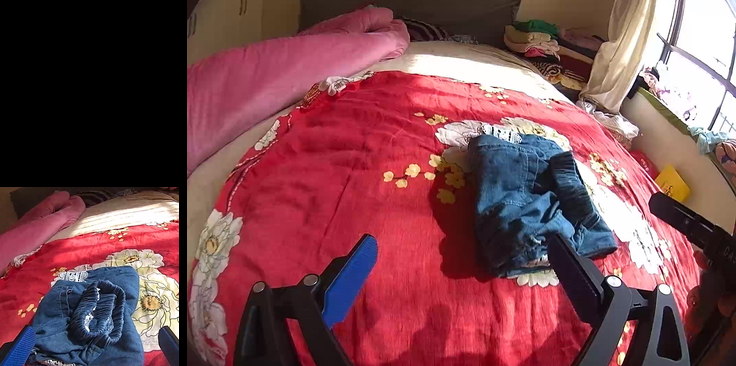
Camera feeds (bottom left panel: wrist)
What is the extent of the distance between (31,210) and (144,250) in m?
1.27

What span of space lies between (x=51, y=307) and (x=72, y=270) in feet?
0.60

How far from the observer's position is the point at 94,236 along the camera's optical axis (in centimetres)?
61.0

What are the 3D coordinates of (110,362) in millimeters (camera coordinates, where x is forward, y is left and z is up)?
(169, -25, -107)

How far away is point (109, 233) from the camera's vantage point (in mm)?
584

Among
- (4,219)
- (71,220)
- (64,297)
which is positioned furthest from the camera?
(4,219)

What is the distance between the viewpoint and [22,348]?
0.09 meters

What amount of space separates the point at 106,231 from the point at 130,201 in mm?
709

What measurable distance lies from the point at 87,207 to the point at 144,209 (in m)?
0.77

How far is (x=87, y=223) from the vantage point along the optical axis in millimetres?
857

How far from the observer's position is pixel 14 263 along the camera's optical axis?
60.3 centimetres

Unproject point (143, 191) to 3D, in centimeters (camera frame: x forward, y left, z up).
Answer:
(158.6, -63.5, 105.0)

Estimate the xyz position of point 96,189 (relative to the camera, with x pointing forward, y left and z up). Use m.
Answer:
(1.699, -0.072, 1.088)

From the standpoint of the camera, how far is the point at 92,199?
4.876 feet

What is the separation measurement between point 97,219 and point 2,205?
2.26 meters

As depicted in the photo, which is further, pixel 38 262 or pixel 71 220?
pixel 71 220

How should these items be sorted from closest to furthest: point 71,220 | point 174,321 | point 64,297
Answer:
point 174,321
point 64,297
point 71,220

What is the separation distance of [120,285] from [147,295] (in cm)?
5.5

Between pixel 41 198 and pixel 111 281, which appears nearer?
pixel 111 281

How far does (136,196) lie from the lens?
131.4 centimetres

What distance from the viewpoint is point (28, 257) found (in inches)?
24.84

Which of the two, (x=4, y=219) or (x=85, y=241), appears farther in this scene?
(x=4, y=219)

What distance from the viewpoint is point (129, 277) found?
0.927 ft
